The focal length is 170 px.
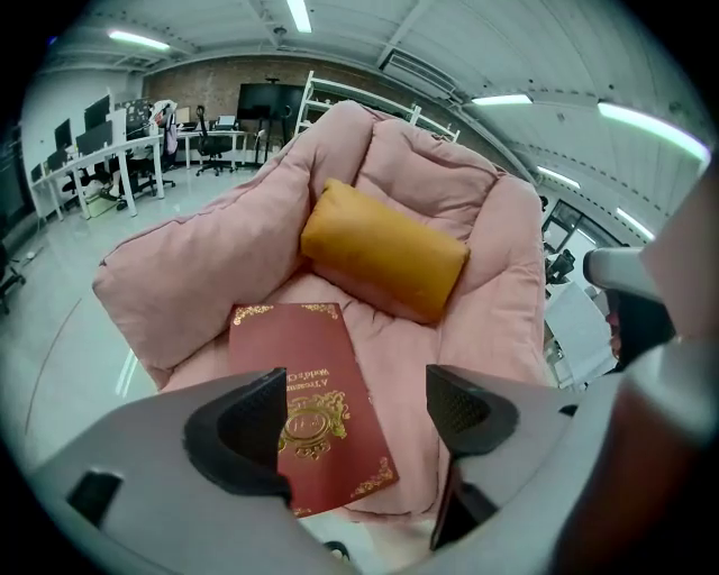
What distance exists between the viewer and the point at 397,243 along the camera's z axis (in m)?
0.30

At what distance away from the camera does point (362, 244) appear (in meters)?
0.31

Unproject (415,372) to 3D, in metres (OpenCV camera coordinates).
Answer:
(0.100, 0.155, 0.280)

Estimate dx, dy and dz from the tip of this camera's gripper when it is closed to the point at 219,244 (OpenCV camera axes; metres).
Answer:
(-0.188, -0.109, 0.068)

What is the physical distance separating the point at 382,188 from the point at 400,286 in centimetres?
27.6

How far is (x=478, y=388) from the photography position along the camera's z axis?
62mm

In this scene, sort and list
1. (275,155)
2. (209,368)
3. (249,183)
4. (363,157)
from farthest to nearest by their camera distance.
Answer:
(363,157), (275,155), (249,183), (209,368)

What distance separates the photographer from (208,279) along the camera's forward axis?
16.7cm

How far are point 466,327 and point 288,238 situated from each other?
0.37m

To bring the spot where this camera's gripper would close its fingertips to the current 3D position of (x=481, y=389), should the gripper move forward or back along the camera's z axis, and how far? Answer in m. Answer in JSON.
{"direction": "back", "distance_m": 0.050}

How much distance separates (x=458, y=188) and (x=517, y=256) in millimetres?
225

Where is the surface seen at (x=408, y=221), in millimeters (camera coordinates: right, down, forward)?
(96, -129, 315)

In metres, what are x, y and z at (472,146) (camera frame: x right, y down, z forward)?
(2.752, -3.452, 2.970)

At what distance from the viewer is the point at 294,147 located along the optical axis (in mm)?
298

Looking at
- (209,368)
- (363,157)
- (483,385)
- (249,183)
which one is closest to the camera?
(483,385)

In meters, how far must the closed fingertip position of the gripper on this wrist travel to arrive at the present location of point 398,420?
0.18

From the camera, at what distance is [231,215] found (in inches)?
8.00

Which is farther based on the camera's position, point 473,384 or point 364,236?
point 364,236

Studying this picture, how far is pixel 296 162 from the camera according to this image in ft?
0.98

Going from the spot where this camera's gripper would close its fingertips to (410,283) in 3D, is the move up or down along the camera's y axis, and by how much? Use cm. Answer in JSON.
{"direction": "up", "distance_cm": 6.0}

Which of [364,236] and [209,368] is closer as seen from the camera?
[209,368]

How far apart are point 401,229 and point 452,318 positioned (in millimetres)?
215

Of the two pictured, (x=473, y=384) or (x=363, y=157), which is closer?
(x=473, y=384)

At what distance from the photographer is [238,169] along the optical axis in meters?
2.44

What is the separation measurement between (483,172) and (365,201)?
0.35 m

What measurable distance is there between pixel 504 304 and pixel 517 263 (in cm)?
10.9

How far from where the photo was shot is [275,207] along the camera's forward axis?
26.2 centimetres
